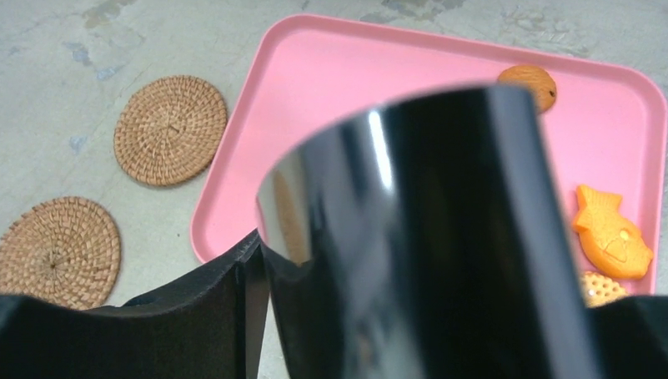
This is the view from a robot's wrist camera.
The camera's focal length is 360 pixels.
Who's closer to the camera, the point at (102, 18) or the point at (97, 221)?
(A) the point at (102, 18)
(B) the point at (97, 221)
Answer:
(B) the point at (97, 221)
Who's closer to the camera, the point at (484, 8) or the point at (554, 151)?
(A) the point at (484, 8)
(B) the point at (554, 151)
Answer:
(B) the point at (554, 151)
In this picture, how far from the camera is the point at (12, 256)?
(A) 28.7 cm
(B) 13.9 cm
Answer:
(A) 28.7 cm
How far away from the viewer does the point at (361, 6) sit?
(A) 31.7 cm
(B) 269.4 cm
(C) 132.1 cm
(D) 64.7 cm
Answer:
(A) 31.7 cm
How much distance separates the camera from the point at (167, 192)?
(A) 9.4 cm
(B) 29.0 cm
(C) 51.0 cm
(D) 16.5 cm
Answer:
(B) 29.0 cm
Estimate, in the real 3D scene, the distance from the point at (167, 192) to the point at (12, 256).
(A) 8.8 cm
(B) 13.1 cm
Answer:
(B) 13.1 cm
